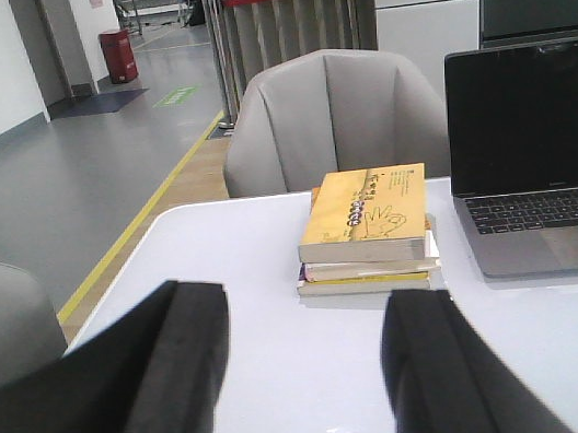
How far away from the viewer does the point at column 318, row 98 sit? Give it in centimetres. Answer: 114.9
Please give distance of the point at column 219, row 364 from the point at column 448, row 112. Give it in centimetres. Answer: 71.5
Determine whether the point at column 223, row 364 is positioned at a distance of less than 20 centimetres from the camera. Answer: Yes
